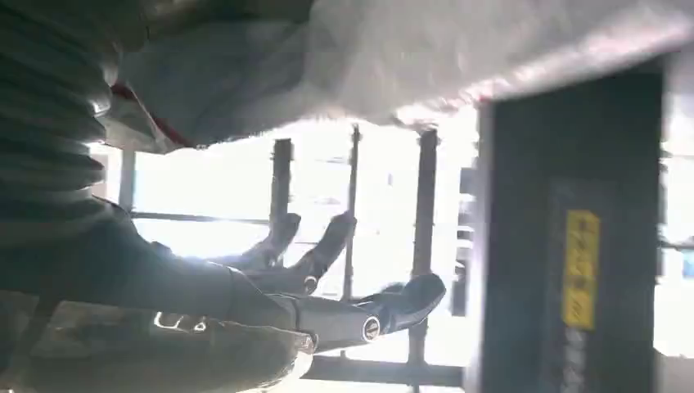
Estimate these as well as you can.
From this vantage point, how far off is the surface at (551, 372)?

30.9 centimeters

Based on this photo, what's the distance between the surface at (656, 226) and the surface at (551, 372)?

16.4 centimeters

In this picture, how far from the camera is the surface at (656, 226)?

31.8 centimeters

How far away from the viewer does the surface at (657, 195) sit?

32.1 centimeters

